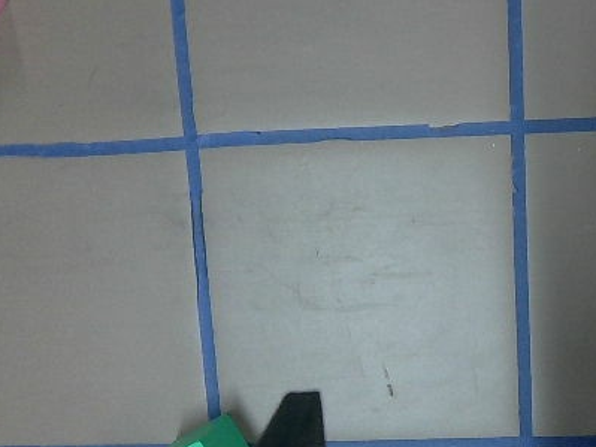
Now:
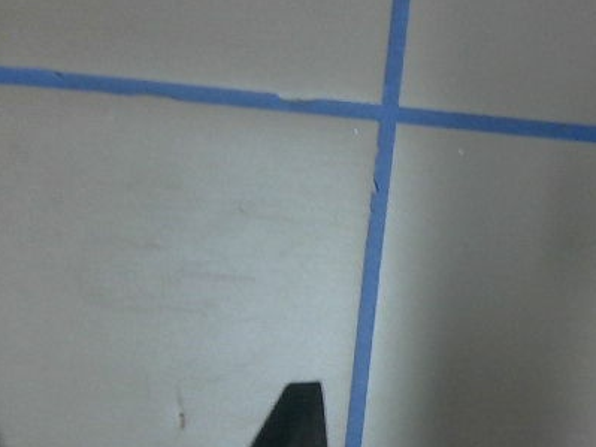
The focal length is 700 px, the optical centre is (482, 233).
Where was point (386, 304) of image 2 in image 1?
[535, 278]
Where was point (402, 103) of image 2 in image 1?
[527, 118]
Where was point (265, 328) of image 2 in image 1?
[443, 310]
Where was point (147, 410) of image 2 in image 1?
[360, 386]
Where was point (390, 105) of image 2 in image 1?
[518, 120]
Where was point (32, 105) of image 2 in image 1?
[243, 163]
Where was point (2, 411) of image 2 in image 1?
[251, 401]
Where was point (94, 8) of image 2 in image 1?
[281, 81]
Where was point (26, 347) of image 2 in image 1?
[262, 349]
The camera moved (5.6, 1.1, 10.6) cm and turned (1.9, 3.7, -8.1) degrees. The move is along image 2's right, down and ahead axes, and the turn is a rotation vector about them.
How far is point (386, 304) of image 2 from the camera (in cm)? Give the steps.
In image 1: (535, 278)
Lens distortion: small
Corrected for the turn = (535, 278) rotated by (-1.9, -3.7, 8.1) degrees = (481, 305)
Shift in x = 481 - 386 = 95 px
Pixels from centre = 481 - 482 = -1 px
Depth = (focal length × move right - pixels from centre × move ahead) / shift = (700 × 5.6 - (-1) × 10.6) / 95 = (3920 - (-10.6)) / 95 = 3930.6 / 95 = 41.4 cm
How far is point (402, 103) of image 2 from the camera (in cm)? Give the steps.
In image 1: (527, 118)
Lens distortion: small
Corrected for the turn = (527, 118) rotated by (-1.9, -3.7, 8.1) degrees = (496, 146)
Shift in x = 496 - 402 = 94 px
Pixels from centre = 496 - 482 = 14 px
Depth = (focal length × move right - pixels from centre × move ahead) / shift = (700 × 5.6 - 14 × 10.6) / 94 = (3920 - 148.4) / 94 = 3771.6 / 94 = 40.1 cm
